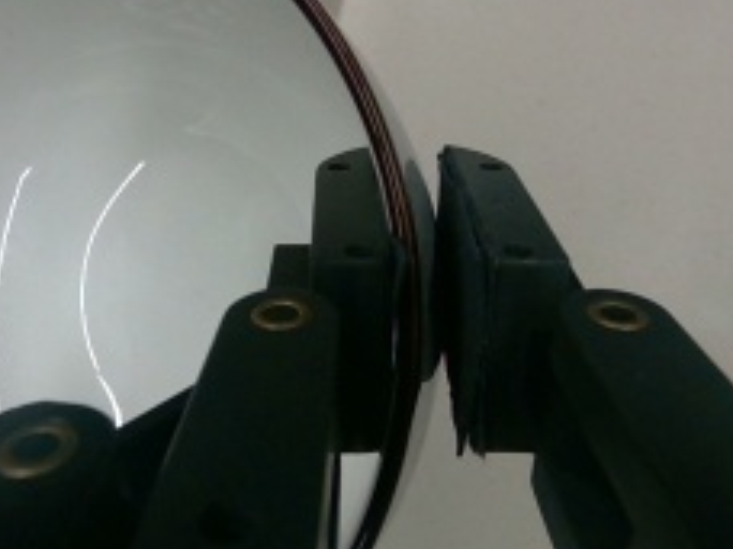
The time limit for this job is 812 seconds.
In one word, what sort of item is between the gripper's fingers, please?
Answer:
Dish
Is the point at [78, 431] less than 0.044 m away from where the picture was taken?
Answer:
No.
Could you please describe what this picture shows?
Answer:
A dark two-fingered gripper is positioned around the edge of a shiny, pale, round dish with a dark brown rim, against a plain light background.
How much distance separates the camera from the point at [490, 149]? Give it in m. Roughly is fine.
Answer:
0.25 m.
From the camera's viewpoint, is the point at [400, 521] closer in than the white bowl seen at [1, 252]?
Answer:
No.
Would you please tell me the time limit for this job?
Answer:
The time limit for this job is 812 seconds.
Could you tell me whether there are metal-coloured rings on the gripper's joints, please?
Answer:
Yes, there are.
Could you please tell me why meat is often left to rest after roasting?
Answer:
Resting lets the juices settle back through the meat, so it stays moist when it is carved.
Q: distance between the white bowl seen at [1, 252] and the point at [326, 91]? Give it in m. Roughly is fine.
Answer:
0.09 m.
